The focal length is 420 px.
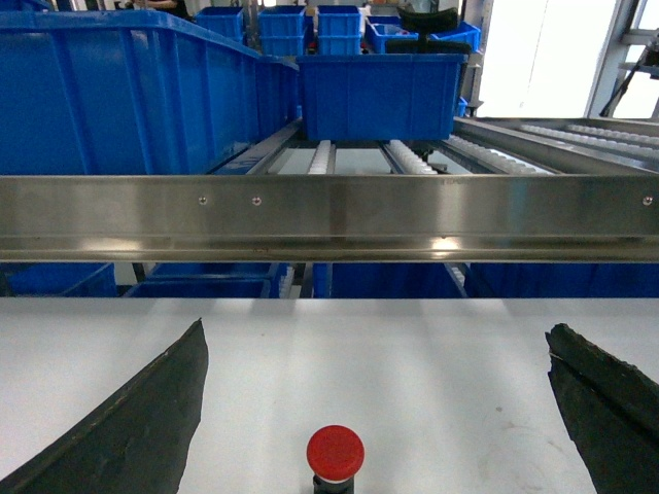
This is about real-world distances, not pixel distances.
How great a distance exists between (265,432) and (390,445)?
110 millimetres

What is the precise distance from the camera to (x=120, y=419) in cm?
7.1

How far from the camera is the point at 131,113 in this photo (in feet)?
1.34

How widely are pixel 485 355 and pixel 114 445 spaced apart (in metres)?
0.43

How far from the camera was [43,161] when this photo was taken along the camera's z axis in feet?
1.44

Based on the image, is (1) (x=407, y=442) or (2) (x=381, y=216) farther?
(2) (x=381, y=216)

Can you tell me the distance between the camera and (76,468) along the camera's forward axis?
2.49 inches

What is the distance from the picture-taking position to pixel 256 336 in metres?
0.48

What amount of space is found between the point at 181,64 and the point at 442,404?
430 millimetres

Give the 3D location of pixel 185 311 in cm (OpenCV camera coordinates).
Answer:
(-19.0, 6.7, 51.5)

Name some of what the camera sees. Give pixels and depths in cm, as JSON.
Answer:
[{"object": "red button", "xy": [335, 453], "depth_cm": 27.5}]

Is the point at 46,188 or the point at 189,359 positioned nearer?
the point at 189,359

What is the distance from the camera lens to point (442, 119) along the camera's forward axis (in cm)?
90.2

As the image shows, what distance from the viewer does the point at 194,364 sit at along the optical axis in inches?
3.63

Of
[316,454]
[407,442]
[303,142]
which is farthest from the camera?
[303,142]

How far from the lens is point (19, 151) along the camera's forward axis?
16.94 inches

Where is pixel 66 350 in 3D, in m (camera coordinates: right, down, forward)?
(-0.304, 0.104, 0.461)

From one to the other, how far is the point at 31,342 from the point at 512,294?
0.82 meters
